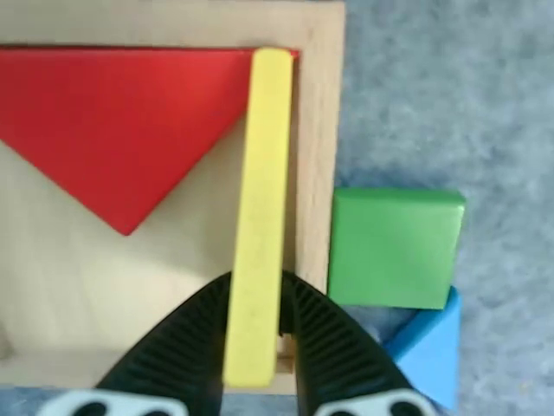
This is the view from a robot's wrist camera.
Prompt: Which should a helper touch first if told to work through the objects from left to right in this photo, the red triangle at (114,123) or the green square?
Response: the red triangle

Prompt: Suppose the green square is rotated so it points at the red triangle at (114,123). Does it then point right or left in the camera's view?
Response: left

